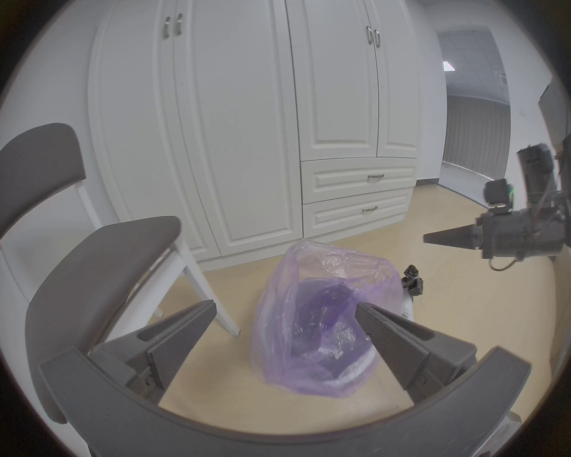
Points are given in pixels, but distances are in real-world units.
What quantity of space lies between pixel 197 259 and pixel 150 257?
55.3 centimetres

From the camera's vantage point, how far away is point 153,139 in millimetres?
375

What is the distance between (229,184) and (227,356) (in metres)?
0.59

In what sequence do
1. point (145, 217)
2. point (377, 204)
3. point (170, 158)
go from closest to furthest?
point (170, 158), point (145, 217), point (377, 204)

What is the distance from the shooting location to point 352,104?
19.33 inches

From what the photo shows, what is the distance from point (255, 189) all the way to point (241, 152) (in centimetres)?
14.6

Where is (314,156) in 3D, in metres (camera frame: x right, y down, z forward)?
(0.114, -0.284, 0.566)

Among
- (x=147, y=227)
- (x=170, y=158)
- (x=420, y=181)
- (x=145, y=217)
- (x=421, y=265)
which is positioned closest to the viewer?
(x=147, y=227)

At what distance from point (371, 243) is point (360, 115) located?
0.64m

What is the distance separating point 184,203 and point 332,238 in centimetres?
72.2

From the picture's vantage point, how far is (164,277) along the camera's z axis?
20.9 cm

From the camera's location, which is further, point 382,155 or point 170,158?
point 382,155

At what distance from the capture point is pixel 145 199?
1.512 feet

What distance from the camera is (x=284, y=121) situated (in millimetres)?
475

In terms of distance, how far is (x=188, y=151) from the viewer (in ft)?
1.44

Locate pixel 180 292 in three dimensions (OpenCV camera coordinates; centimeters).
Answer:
(-49.3, 30.0, 61.3)

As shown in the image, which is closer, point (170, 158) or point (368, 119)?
point (170, 158)

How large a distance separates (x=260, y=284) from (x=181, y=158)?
577mm

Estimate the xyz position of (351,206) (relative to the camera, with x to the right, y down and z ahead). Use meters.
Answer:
(0.337, -0.114, 0.737)

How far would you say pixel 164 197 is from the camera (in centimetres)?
48.3

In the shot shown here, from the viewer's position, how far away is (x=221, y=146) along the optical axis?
1.526ft

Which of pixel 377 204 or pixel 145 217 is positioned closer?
pixel 145 217

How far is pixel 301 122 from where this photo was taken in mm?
491
